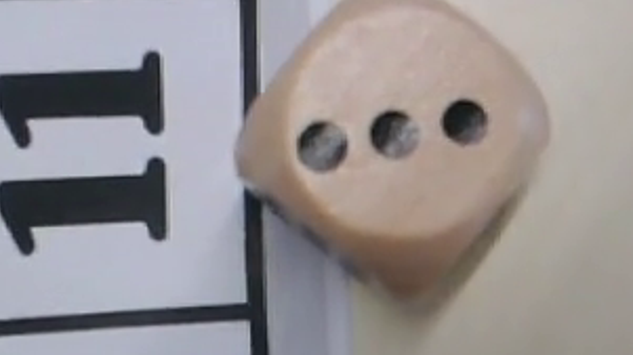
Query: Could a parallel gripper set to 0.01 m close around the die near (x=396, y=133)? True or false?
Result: False
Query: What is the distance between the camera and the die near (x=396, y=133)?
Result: Roughly 0.112 m
